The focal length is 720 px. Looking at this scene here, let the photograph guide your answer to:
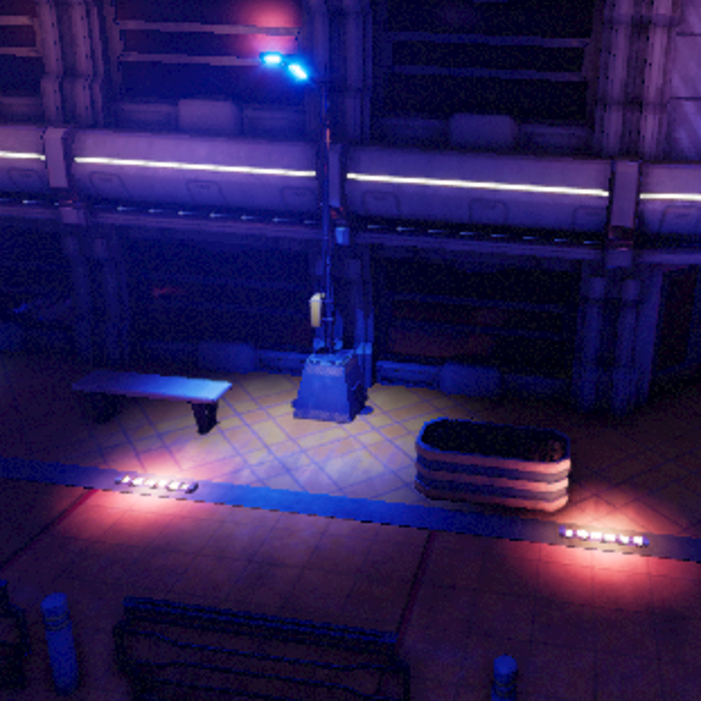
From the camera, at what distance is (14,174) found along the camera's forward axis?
13.9 m

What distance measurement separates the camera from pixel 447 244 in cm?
1223

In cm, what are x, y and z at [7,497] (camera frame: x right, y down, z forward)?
(-466, 198, 1150)

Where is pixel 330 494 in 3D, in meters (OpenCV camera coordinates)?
(-0.19, 2.06, 11.03)

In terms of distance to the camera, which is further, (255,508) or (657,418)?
(657,418)

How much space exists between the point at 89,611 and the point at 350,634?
379 centimetres

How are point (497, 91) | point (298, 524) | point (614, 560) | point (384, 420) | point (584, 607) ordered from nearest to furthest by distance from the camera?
point (584, 607) < point (614, 560) < point (298, 524) < point (497, 91) < point (384, 420)

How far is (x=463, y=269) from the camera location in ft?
43.2

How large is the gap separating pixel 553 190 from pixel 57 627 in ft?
28.0

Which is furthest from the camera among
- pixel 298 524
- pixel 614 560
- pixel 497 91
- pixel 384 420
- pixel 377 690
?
pixel 384 420

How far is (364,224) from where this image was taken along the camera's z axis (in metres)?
12.7

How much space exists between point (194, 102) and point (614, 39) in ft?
24.4

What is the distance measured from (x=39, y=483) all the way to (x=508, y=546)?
6905 mm

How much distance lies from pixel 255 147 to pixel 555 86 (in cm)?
521

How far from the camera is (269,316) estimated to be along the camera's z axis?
14.9m

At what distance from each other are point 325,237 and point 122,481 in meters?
4.80

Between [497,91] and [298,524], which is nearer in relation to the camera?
[298,524]

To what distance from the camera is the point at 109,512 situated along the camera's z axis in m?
11.0

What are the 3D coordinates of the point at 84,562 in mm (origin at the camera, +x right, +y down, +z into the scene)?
(-3158, 2561, 10018)

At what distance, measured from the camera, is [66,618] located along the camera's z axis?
786cm

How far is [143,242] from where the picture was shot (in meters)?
15.2

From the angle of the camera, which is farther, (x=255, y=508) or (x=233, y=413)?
(x=233, y=413)

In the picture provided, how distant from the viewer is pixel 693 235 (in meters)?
11.0
